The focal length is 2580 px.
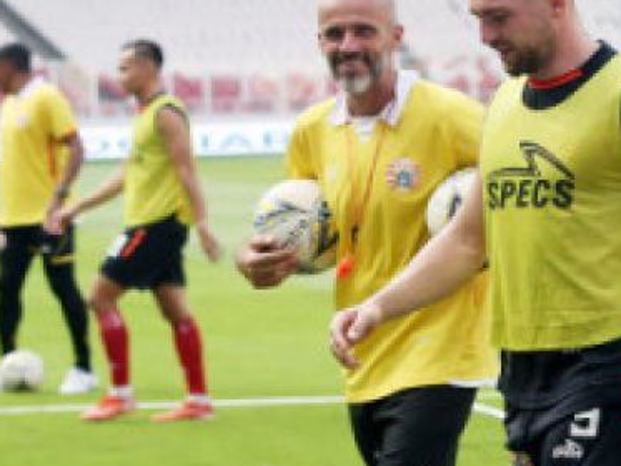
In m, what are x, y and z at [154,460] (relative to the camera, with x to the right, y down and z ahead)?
(-0.85, 1.23, 13.91)

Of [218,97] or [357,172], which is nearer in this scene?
[357,172]

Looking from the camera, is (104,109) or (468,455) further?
(104,109)

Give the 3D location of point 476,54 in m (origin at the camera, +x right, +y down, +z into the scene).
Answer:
(3.92, -4.21, 61.10)

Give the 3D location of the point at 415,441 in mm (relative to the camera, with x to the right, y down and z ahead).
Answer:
(313, 624, 7696)

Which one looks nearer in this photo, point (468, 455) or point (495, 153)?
point (495, 153)

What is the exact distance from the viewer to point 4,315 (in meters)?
17.2

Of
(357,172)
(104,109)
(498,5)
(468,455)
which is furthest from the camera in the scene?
(104,109)

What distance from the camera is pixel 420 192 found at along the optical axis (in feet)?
26.4

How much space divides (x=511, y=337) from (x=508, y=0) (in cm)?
87

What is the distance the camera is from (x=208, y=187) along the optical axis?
3943cm

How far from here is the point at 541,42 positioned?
650cm

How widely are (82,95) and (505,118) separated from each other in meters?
45.6

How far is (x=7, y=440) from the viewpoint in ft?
48.6

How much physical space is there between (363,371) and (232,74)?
45268 mm

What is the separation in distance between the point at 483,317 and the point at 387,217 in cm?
43

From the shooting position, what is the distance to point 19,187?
17000 millimetres

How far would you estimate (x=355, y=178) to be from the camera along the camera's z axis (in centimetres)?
811

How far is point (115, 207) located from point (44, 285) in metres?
12.0

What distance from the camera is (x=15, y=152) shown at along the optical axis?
1699 cm

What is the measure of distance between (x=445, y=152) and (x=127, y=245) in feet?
25.8

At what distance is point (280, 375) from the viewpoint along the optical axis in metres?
17.7

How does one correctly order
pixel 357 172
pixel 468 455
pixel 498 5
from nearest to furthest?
pixel 498 5 < pixel 357 172 < pixel 468 455
